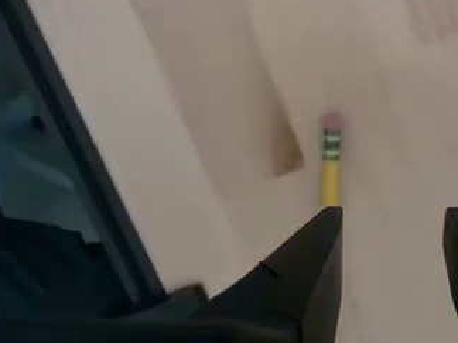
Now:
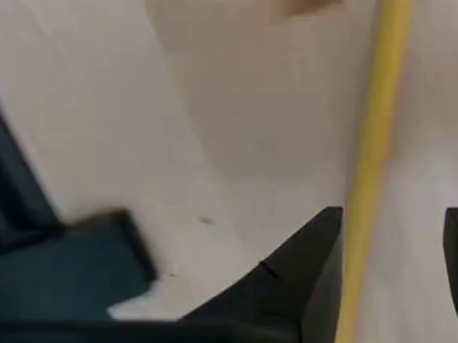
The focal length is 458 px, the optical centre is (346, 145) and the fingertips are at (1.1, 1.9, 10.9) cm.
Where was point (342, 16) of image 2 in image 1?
[304, 174]
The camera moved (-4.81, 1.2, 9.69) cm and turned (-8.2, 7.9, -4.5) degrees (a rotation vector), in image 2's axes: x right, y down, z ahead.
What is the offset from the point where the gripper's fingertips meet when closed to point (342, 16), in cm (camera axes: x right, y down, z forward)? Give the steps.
Same point in image 1: (304, 174)
Lens distortion: small
Corrected for the turn = (304, 174) rotated by (8.2, -7.9, 4.5) degrees = (239, 102)
Parallax in x = 239 - 342 = -103 px
Pixels from centre = 239 - 346 = -107 px
Depth = (focal length × move right - pixels from centre × move ahead) / parallax = (458 × (-4.81) - (-107) × 9.69) / (-103) = (-2202.98 - (-1036.83)) / (-103) = -1166.15 / (-103) = 11.3 cm
Right of the camera = (x - centre x) × depth / focal length = (342 - 346) × 11.3 / 458 = -0.1 cm
Down from the camera = (y - centre y) × depth / focal length = (16 - 145) × 11.3 / 458 = -3.2 cm
From the fingertips = (right, down, depth) - fingertips = (-0.1, -3.2, 11.3) - (1.1, 1.9, 10.9) = (-1.2, -5.1, 0.4) cm
Is that point where the fingertips would close? no
